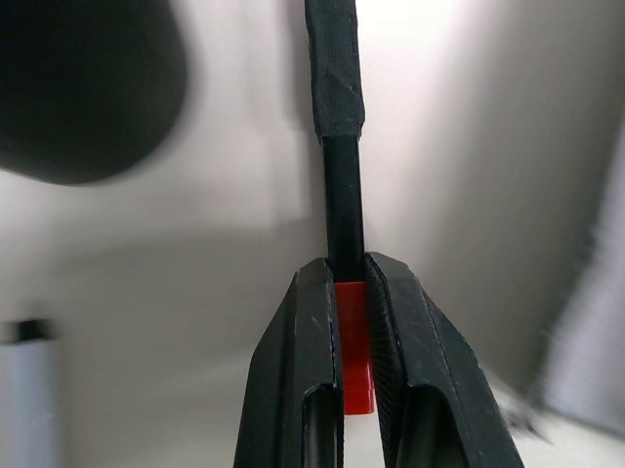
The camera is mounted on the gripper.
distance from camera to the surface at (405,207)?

10.3 centimetres

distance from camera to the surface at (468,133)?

10.6 centimetres

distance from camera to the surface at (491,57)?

10.9 centimetres

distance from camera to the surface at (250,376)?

6.4 centimetres

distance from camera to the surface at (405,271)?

8.4 centimetres

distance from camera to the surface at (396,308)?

7.1 centimetres

